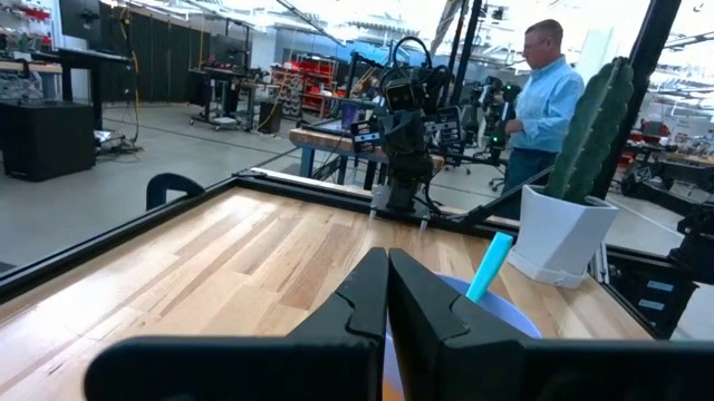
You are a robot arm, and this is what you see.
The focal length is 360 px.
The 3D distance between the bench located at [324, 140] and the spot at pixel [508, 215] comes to 111 centimeters.
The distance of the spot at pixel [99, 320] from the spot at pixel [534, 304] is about 52 centimeters.
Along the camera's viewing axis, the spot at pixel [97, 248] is 43 centimeters out.
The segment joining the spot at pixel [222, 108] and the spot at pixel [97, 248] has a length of 487 centimeters.
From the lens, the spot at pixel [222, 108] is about 486 centimeters away.
